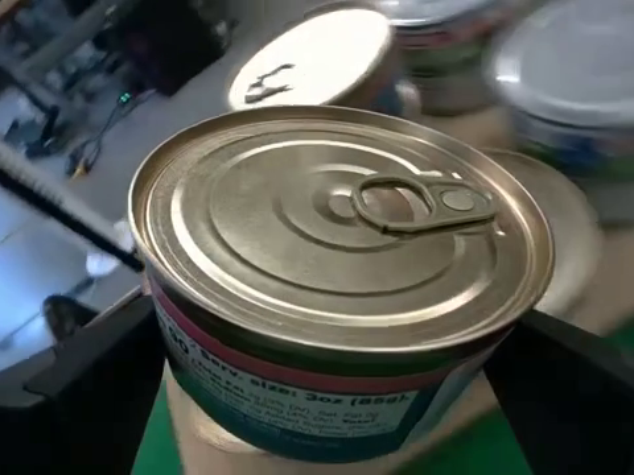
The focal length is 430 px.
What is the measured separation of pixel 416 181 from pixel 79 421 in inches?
3.09

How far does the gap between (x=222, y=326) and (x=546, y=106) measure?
0.486ft

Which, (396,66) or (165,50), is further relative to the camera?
(165,50)

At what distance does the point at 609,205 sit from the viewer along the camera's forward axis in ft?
0.573

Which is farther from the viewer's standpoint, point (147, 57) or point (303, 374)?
point (147, 57)

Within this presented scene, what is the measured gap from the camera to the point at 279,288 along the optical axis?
0.074 m

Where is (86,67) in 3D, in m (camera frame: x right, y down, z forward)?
(-1.536, -1.131, 2.733)

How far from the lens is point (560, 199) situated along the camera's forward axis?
160 mm

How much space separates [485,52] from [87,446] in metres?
0.237

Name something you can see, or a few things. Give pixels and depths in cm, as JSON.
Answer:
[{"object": "gold-lidded can", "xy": [342, 251], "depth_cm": 8.2}]

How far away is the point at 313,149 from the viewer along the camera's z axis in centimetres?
10.5

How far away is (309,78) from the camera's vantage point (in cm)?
20.0

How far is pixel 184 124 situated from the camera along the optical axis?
2.302m

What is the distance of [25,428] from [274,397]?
0.038 metres

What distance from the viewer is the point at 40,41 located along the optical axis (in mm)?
2480

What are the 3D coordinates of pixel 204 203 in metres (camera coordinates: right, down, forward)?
(-0.023, -0.007, 0.086)

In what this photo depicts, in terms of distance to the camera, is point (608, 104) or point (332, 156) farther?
point (608, 104)

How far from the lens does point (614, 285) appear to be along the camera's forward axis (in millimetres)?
177
